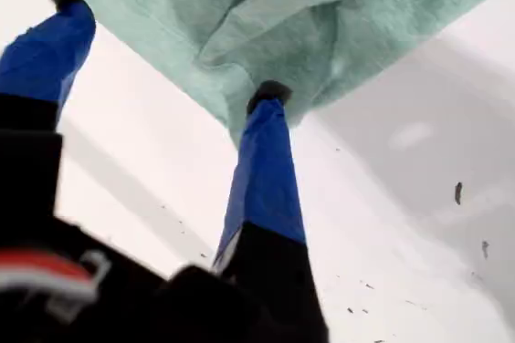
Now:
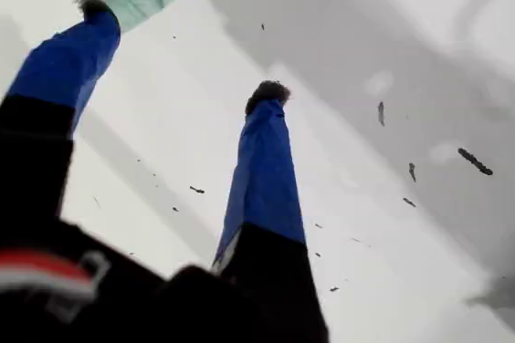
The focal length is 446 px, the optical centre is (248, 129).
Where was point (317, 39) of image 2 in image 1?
[391, 119]
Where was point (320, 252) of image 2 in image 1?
[367, 309]
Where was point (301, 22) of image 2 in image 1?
[375, 100]
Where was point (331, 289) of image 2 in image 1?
[376, 341]
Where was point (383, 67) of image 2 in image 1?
[466, 152]
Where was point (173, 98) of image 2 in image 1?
[210, 153]
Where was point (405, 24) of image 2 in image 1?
[500, 115]
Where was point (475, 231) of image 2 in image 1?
out of view
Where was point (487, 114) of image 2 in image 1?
out of view
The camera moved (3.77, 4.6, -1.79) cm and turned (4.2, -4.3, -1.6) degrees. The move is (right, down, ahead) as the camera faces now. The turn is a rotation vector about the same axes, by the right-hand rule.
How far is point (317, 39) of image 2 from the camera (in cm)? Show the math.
Match in image 1: (391, 119)
Lens distortion: small
Corrected for the turn = (391, 119) rotated by (-4.2, 4.3, 1.6) degrees = (429, 156)
Disparity in y = 156 - 39 = 117 px
Pixels from centre = 156 - 129 = 27 px
Depth = (focal length * move down - pixels from centre * move ahead) / disparity = (446 * 4.6 - 27 * (-1.79)) / 117 = (2051.6 - (-48.33)) / 117 = 2099.93 / 117 = 17.9 cm
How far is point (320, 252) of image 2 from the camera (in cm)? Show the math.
Match in image 1: (367, 309)
Lens distortion: small
Corrected for the turn = (367, 309) rotated by (-4.2, 4.3, 1.6) degrees = (403, 357)
Disparity in y = 357 - 252 = 105 px
Pixels from centre = 357 - 129 = 228 px
Depth = (focal length * move down - pixels from centre * move ahead) / disparity = (446 * 4.6 - 228 * (-1.79)) / 105 = (2051.6 - (-408.12)) / 105 = 2459.72 / 105 = 23.4 cm
